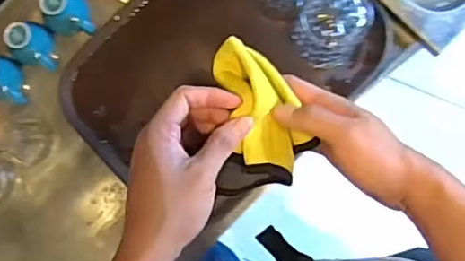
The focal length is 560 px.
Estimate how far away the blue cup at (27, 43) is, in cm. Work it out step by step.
Edges: (4, 43), (55, 43)
Real span ≈ 7.0 cm
Span in the image = 55 - 4 = 51 px
Distance = focal length · real span / span in the image = 560 · 7.0 / 51 = 76.9 cm
